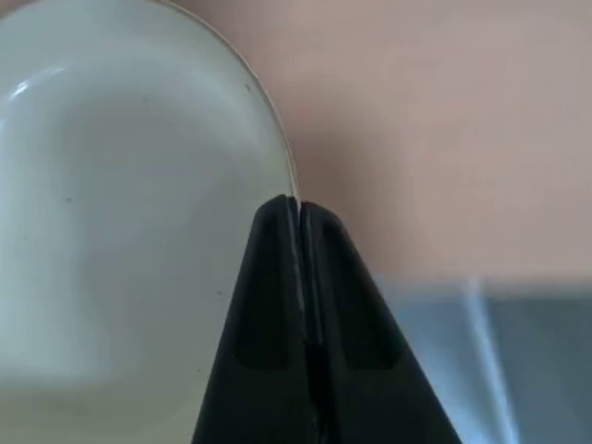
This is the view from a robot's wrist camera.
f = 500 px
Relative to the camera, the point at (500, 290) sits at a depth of 0.183 meters.
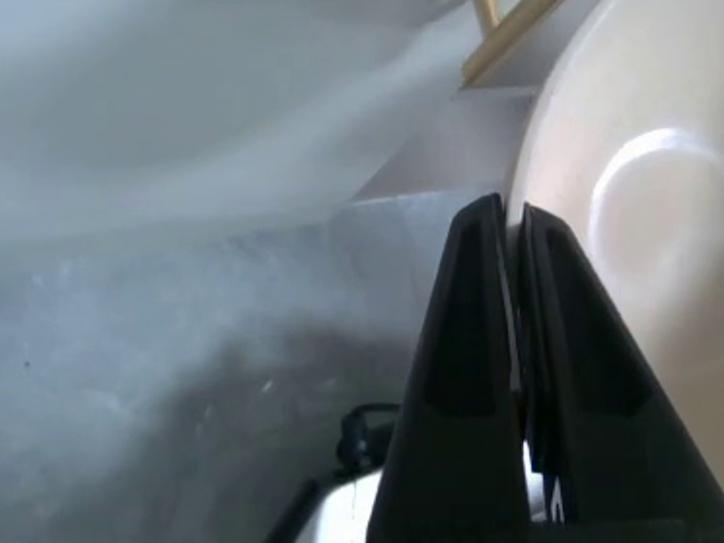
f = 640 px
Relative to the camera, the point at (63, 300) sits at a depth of 0.744 meters.
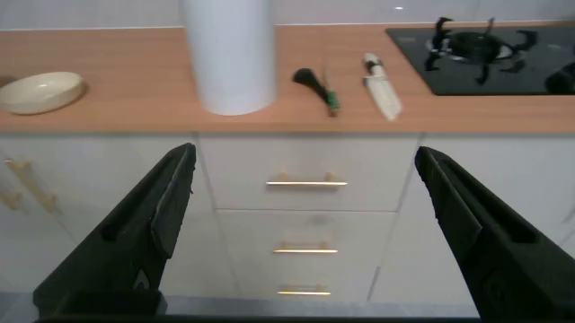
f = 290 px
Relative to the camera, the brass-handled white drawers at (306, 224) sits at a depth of 0.628 meters.
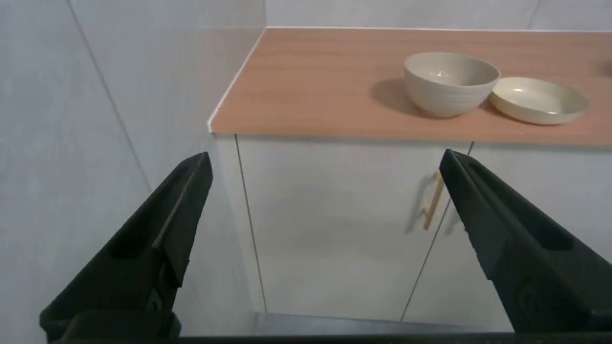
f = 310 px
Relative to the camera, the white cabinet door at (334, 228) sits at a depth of 0.592 meters.
